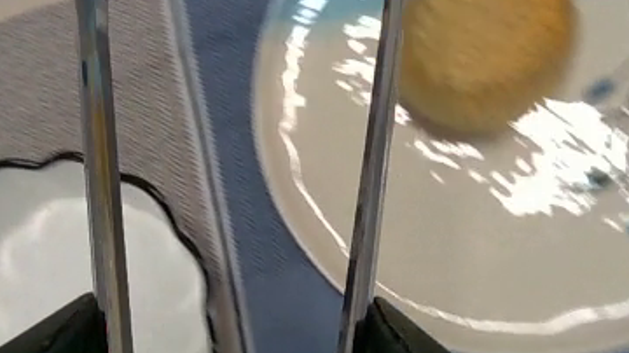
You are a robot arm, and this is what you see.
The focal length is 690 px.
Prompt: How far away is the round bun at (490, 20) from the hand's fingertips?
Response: approximately 14.7 centimeters

